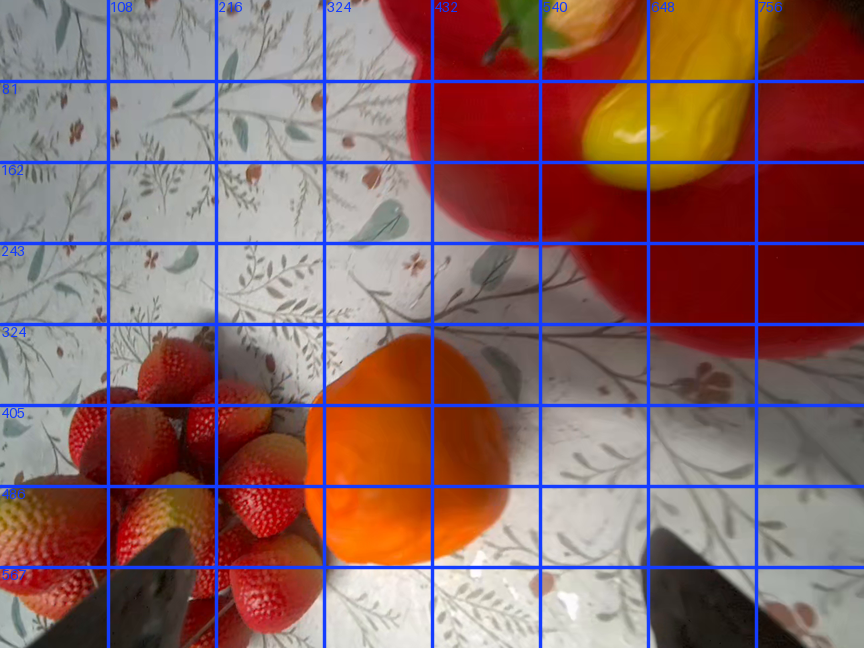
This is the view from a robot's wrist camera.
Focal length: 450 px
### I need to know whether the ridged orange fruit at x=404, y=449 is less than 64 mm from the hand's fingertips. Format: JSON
{"answer": true}

